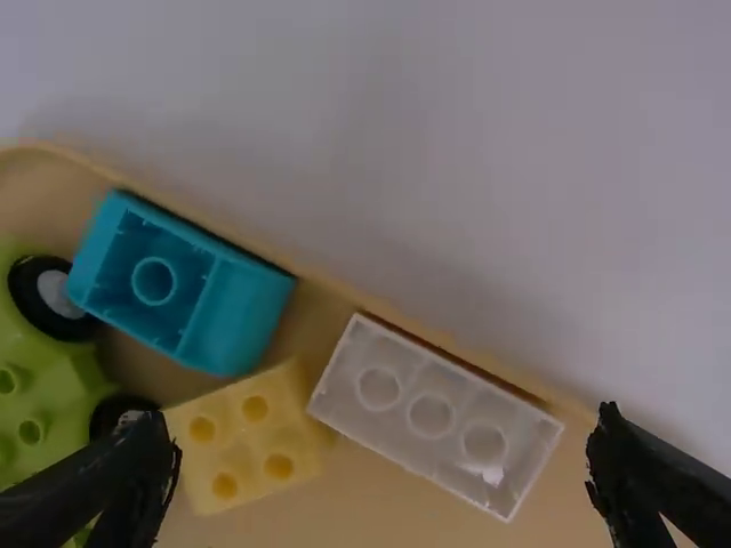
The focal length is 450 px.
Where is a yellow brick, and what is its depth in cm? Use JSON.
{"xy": [241, 436], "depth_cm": 12.0}
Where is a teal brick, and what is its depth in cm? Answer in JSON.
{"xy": [177, 287], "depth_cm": 11.9}
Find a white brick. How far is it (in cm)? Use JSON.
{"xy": [434, 414], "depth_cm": 12.3}
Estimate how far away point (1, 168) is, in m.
0.142
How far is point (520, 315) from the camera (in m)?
0.132
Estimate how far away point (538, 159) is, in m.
0.130
